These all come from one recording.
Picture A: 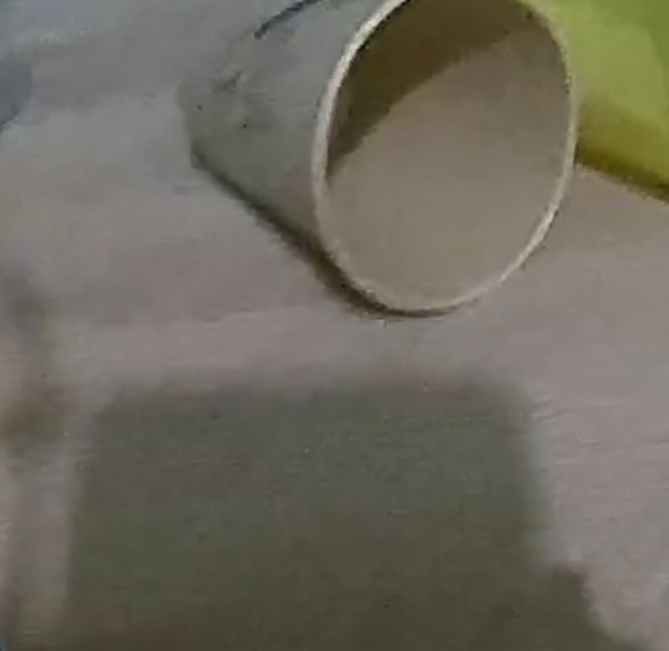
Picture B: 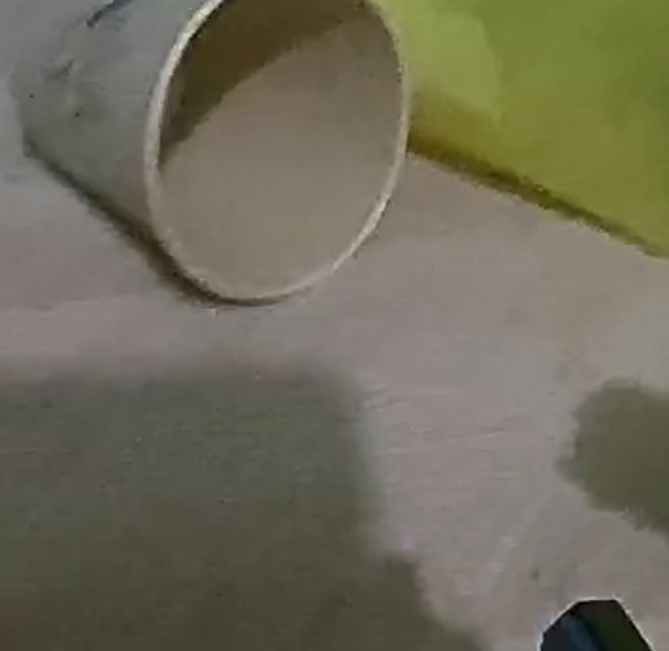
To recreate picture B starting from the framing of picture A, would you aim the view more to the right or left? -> Right.
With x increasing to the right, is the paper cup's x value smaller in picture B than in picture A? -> Yes.
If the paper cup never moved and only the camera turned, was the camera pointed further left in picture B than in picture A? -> No.
